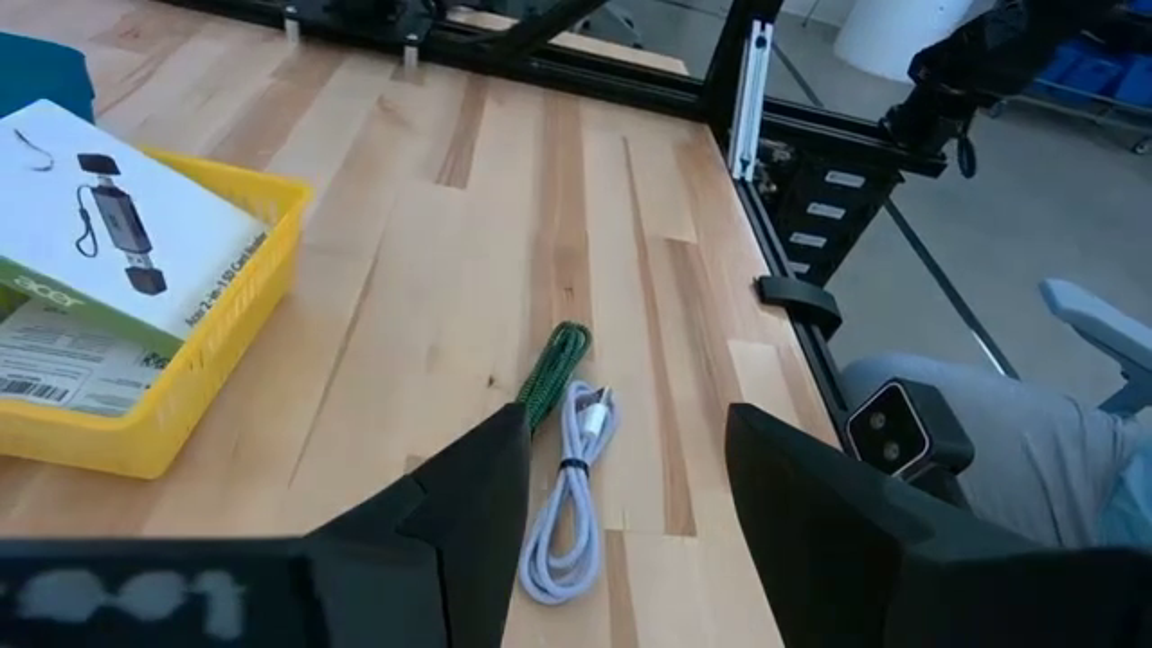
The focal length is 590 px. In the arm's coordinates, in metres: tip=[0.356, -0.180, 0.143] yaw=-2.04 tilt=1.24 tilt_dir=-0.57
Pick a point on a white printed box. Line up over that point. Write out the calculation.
White printed box: pixel (99, 227)
Spot straight below the gripper: below the picture
Error right in the picture ≈ -0.189 m
Error up in the picture ≈ 0.135 m
Picture right, in the arm's axes = (cos(yaw), sin(yaw)) = (cos(-2.04), sin(-2.04)) = (-0.452, -0.892)
Picture up, in the arm's axes = (-sin(yaw), cos(yaw)) = (0.892, -0.452)
Move = error right × picture right + error up × picture up = -0.189 × (-0.452, -0.892) + 0.135 × (0.892, -0.452) = (0.206, 0.108) m
Goal = tip + move = (0.356, -0.180) + (0.206, 0.108) = (0.562, -0.072) m
Distance to move = √(0.206² + 0.108²) = 0.233 m
Lined up before the move (within 0.02 m)? 0.233 ≥ 0.02, so no
